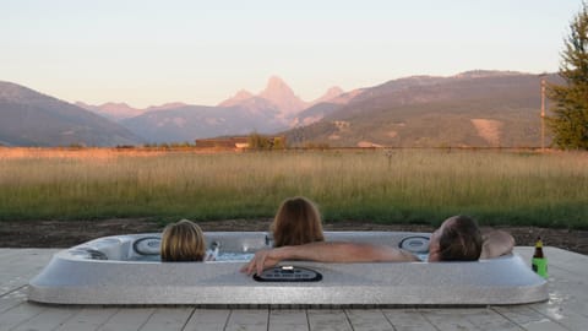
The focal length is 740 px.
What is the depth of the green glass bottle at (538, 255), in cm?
460.2
